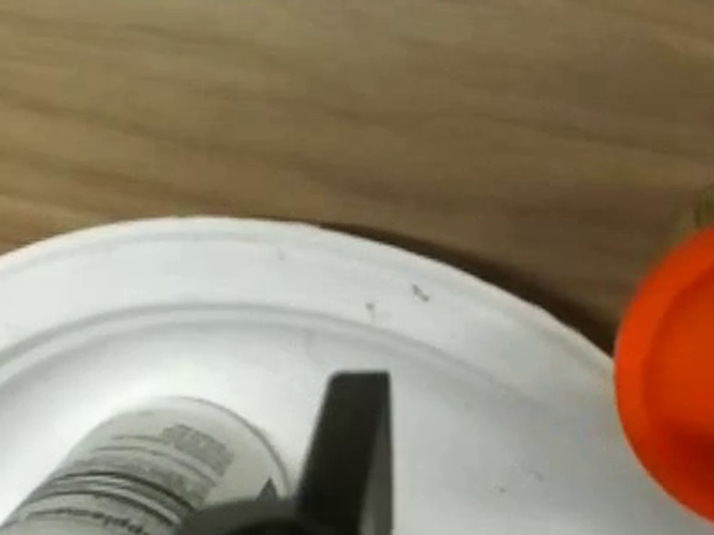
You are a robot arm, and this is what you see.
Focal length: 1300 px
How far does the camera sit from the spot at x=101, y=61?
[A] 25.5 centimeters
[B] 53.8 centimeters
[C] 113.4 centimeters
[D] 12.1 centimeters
[A] 25.5 centimeters
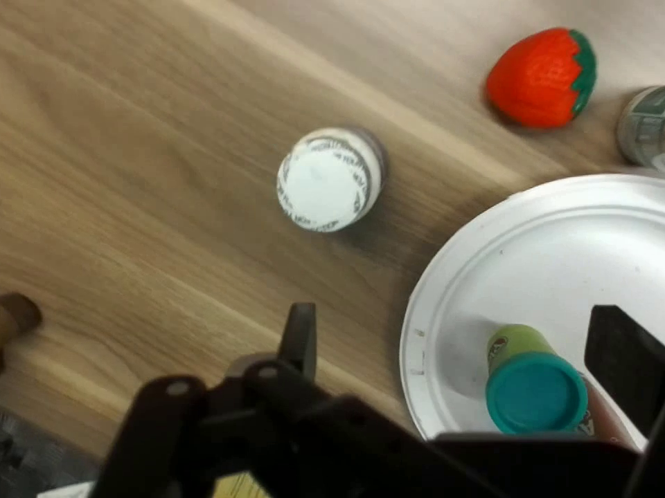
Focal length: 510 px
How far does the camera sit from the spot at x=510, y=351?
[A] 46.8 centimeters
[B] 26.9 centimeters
[B] 26.9 centimeters
